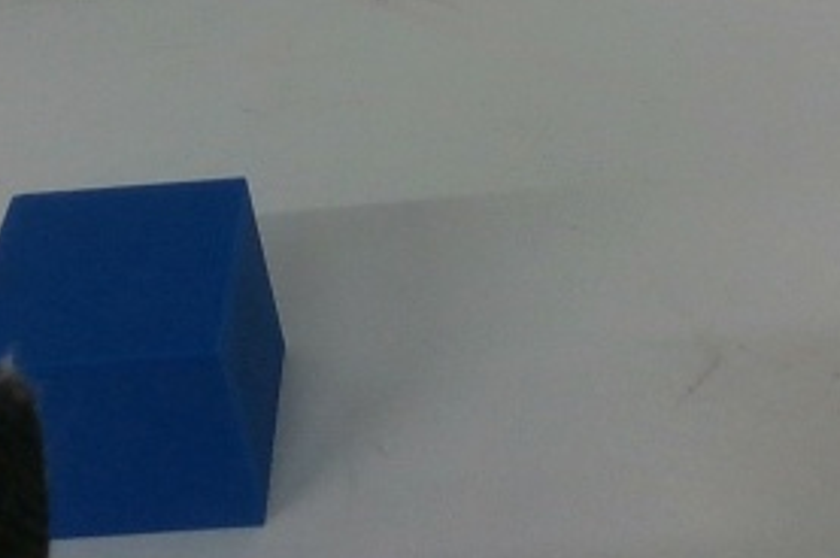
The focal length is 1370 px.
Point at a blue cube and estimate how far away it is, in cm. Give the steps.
Location: (122, 304)
Edge pixels: (106, 190), (127, 532)
Apparent size = sqrt((127 - 106)^2 + (532 - 190)^2) = 343 px
Actual size ≈ 6.9 cm
Distance = focal length * actual size / apparent size = 1370 * 6.9 / 343 = 27.6 cm
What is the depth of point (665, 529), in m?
0.26
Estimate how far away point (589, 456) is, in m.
0.28
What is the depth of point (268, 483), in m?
0.28
